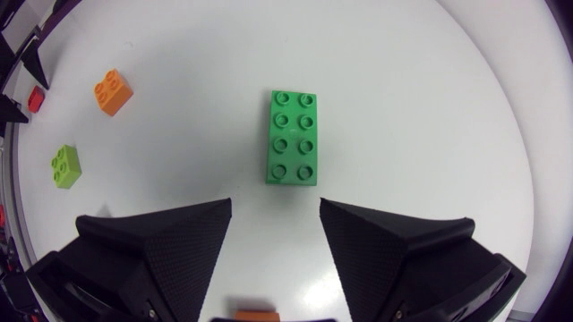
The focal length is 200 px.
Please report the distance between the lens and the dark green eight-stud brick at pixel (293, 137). 12.8 cm
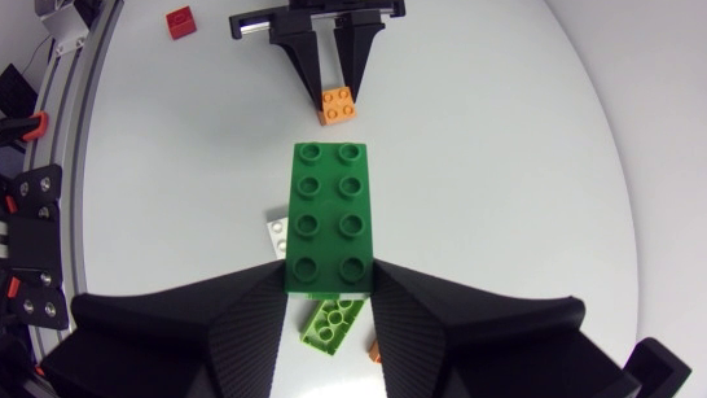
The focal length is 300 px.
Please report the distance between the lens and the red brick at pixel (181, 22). 25.4 cm
